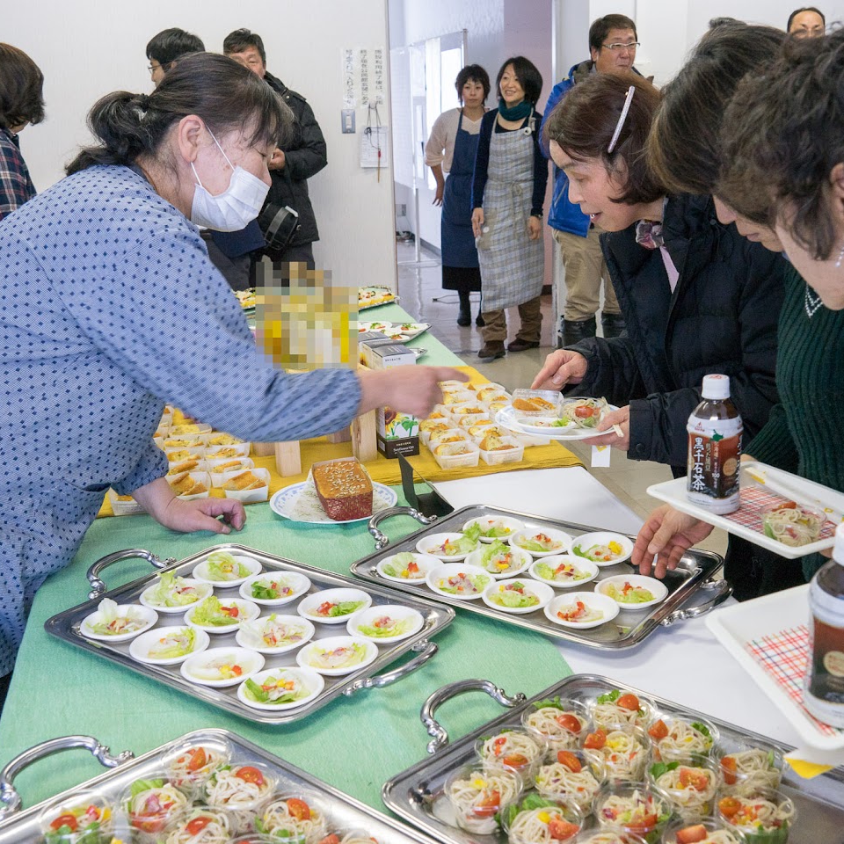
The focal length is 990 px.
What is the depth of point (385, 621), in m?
1.566
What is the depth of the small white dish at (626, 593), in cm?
166.9
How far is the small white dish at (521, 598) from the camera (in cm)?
166.3
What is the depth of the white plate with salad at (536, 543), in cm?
186.8
